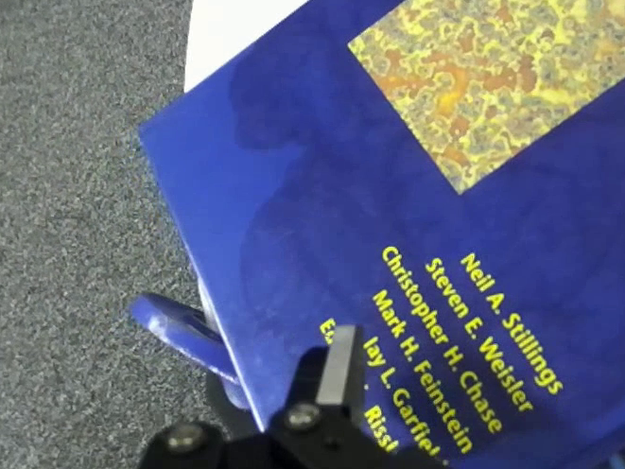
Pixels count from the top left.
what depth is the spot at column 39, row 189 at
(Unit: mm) 1633 mm
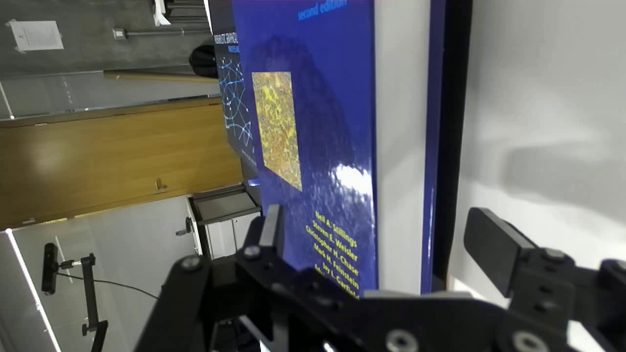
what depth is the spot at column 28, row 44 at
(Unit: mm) 2685 mm
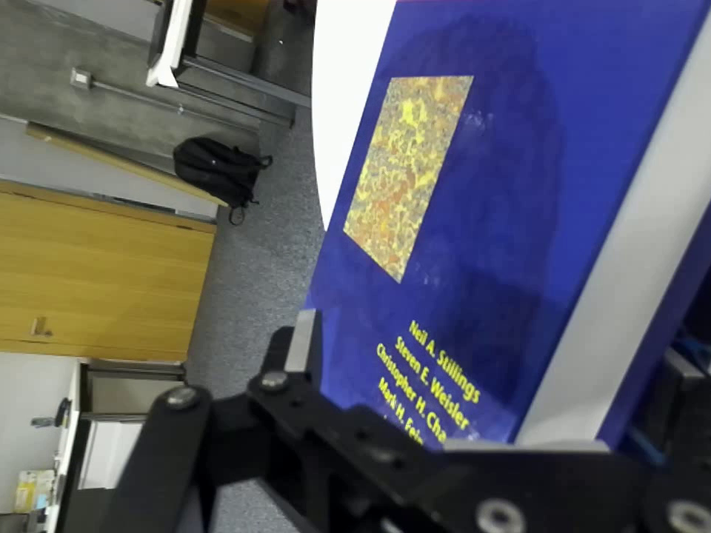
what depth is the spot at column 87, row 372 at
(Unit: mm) 3295 mm
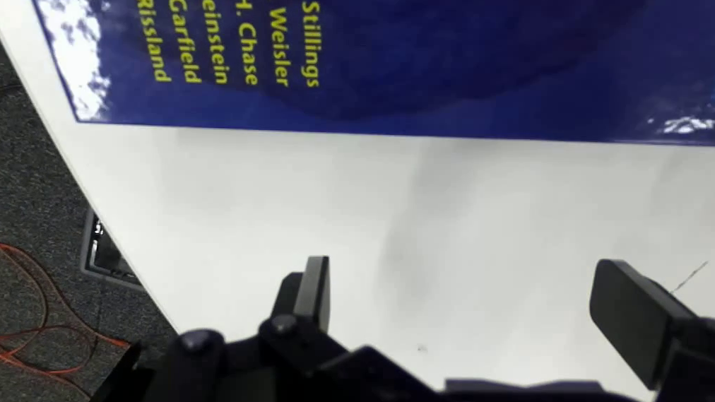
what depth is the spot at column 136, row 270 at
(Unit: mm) 202 mm
